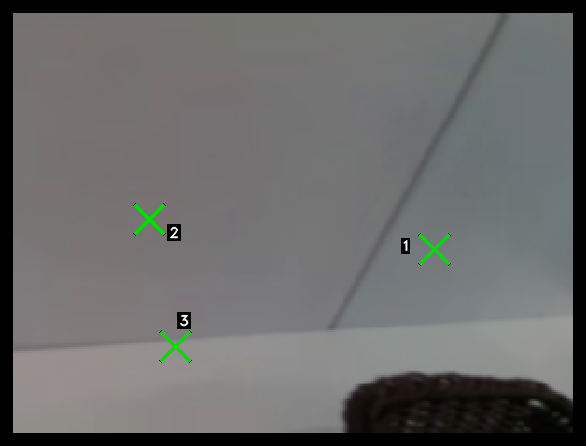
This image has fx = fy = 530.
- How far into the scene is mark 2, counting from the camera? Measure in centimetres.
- approx. 33.6 cm
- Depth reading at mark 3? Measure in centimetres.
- approx. 41.3 cm
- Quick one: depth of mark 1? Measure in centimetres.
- approx. 50.4 cm
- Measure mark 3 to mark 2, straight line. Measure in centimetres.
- approx. 12.4 cm
